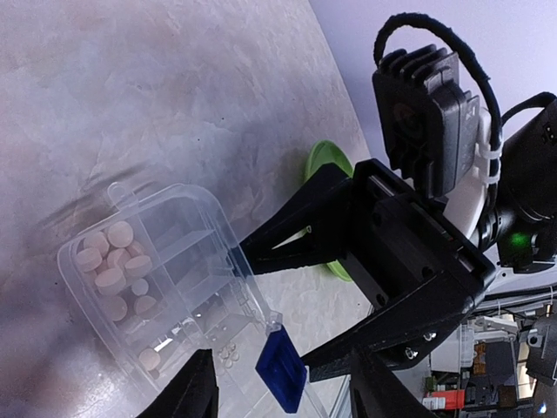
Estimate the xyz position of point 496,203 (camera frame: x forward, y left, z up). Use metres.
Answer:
(0.163, -0.139, 0.004)

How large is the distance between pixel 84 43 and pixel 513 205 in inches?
10.38

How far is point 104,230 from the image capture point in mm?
123

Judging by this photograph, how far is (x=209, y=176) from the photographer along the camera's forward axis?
0.188m

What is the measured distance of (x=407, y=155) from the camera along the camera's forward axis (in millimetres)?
111

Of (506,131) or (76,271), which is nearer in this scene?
(76,271)

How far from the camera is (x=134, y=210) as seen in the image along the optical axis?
0.138 m

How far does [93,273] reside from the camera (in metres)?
0.110

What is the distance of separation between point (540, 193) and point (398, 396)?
5.94 inches

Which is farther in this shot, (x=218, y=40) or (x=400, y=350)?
(x=218, y=40)

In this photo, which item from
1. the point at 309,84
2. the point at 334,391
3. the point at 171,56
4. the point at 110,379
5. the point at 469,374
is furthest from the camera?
the point at 469,374

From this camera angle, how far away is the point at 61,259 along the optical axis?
10.3cm

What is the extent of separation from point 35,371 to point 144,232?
8.3 centimetres

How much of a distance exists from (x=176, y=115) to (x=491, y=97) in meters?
0.165

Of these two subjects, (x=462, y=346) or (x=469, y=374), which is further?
(x=469, y=374)

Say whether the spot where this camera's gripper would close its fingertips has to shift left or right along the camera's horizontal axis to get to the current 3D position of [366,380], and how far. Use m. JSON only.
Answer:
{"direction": "right", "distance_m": 0.023}

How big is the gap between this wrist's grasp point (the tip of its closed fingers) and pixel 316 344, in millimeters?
179

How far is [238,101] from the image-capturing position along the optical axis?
0.754ft

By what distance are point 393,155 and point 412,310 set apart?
6.4 centimetres

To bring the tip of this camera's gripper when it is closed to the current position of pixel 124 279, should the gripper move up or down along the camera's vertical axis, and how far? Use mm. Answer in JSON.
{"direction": "up", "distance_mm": 20}

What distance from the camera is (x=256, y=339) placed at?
170 millimetres

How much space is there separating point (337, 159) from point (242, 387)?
0.852 ft

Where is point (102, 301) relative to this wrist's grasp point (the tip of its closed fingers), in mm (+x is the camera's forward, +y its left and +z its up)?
(16, 75, 12)

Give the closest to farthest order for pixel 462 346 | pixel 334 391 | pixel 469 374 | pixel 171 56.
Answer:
pixel 171 56, pixel 334 391, pixel 462 346, pixel 469 374

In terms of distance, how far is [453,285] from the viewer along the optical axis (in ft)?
0.367

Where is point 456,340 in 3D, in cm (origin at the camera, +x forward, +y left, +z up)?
(70.3, -49.1, -36.5)

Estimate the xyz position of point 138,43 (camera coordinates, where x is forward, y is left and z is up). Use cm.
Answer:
(15.5, 8.5, 10.1)
